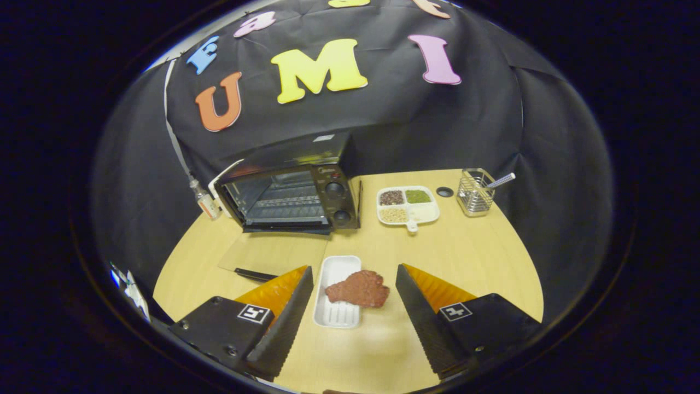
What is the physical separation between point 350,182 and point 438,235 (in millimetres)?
238

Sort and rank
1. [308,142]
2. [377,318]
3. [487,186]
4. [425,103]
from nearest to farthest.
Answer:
[377,318] < [487,186] < [308,142] < [425,103]

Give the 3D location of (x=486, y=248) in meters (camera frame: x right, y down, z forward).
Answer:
(0.292, 0.122, 0.294)

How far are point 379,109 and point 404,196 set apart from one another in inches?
15.08

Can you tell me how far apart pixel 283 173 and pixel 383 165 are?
18.92 inches

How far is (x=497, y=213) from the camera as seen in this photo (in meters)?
0.37

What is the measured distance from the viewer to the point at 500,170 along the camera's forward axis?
26.73 inches

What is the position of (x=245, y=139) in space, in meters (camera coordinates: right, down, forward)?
(-0.484, -0.306, 0.626)

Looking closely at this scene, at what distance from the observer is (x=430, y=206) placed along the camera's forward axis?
0.42m

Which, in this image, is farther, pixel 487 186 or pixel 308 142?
pixel 308 142

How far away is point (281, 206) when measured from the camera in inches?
19.05

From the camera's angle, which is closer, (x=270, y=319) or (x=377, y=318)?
(x=270, y=319)

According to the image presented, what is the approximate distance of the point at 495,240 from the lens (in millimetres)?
301

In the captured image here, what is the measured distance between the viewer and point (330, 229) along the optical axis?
0.39m

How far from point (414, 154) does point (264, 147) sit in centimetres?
63.5

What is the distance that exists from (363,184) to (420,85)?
489mm

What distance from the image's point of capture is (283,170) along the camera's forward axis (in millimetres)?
315

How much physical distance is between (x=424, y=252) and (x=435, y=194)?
226mm

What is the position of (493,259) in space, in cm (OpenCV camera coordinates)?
(29.5, 14.6, 26.4)

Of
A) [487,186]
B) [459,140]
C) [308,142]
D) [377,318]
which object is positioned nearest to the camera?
[377,318]

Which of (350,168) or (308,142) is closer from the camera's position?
(350,168)

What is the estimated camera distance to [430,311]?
0.07 metres

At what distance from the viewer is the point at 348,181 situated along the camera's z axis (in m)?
0.32
